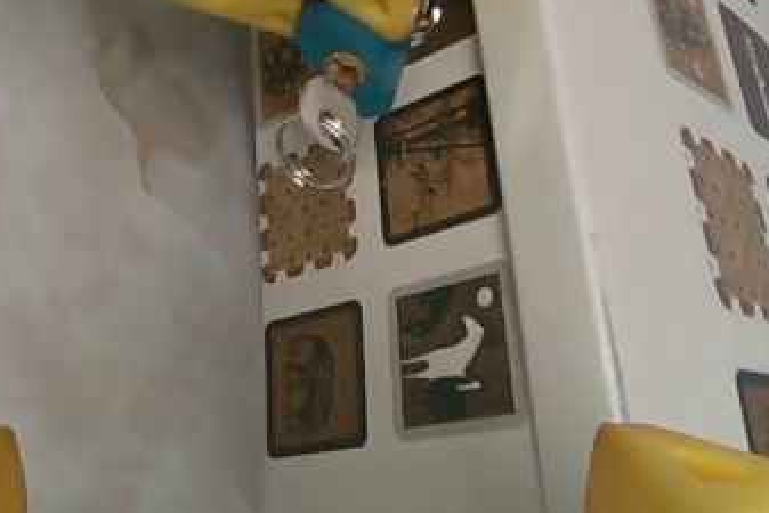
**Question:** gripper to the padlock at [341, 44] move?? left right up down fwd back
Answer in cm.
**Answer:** right by 0.7 / up by 1.6 / forward by 8.4

